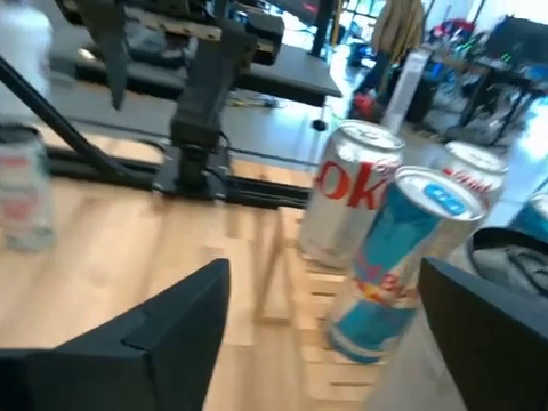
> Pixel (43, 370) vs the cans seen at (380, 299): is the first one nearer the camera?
Yes.
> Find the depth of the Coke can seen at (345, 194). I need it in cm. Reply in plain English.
In this image, the depth of the Coke can seen at (345, 194) is roughly 29.4 cm.
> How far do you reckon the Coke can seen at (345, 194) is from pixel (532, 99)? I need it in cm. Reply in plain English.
Between the Coke can seen at (345, 194) and pixel (532, 99), the distance is 467.5 cm.
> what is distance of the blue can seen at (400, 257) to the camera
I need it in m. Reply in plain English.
The blue can seen at (400, 257) is at a depth of 0.205 m.
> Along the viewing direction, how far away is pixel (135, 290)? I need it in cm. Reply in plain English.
Pixel (135, 290) has a depth from the camera of 48.1 cm.
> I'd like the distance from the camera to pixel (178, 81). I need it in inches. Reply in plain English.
In this image, the depth of pixel (178, 81) is roughly 40.9 in.
